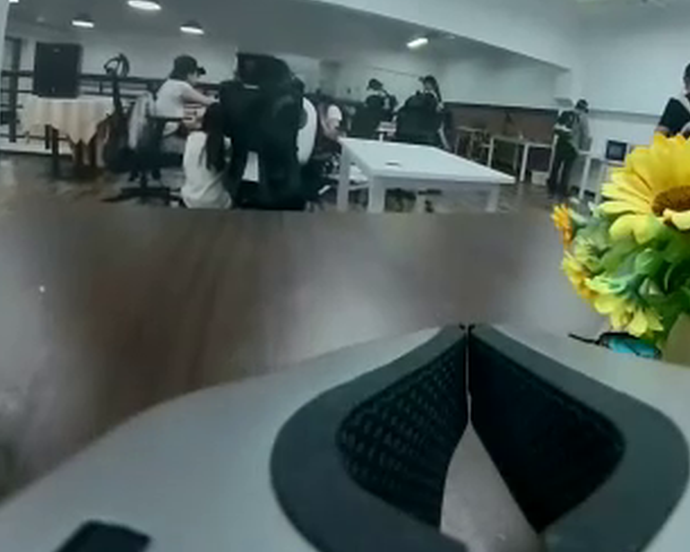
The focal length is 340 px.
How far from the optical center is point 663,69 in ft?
7.831

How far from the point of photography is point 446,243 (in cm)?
58.2

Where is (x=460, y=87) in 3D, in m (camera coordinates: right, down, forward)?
(1.771, -3.049, 4.740)

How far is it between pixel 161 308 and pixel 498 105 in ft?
18.836

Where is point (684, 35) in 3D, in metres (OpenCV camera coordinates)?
(3.871, -2.629, 1.962)

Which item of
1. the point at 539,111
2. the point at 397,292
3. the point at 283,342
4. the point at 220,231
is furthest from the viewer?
the point at 539,111

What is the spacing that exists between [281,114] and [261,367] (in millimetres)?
1647

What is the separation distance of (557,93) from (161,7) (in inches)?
232.73

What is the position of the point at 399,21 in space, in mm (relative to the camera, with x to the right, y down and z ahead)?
(481, -3012, 3328)

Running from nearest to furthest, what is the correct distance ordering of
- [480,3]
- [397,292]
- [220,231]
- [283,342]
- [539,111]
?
1. [283,342]
2. [397,292]
3. [220,231]
4. [480,3]
5. [539,111]

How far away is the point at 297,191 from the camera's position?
6.350ft

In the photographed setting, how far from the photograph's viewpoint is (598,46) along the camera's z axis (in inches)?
125.50

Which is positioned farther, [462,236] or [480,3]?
[480,3]

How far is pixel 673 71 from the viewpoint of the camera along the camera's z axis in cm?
228.8

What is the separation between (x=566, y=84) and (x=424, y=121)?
3.068m

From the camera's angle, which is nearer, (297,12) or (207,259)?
(207,259)

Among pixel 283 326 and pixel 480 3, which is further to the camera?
pixel 480 3

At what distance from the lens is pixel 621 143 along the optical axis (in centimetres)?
266.6

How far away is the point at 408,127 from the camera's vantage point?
9.857 ft

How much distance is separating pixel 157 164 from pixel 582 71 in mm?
5500

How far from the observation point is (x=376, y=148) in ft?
5.192

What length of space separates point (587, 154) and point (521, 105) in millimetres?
1375

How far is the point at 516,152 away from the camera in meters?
4.741
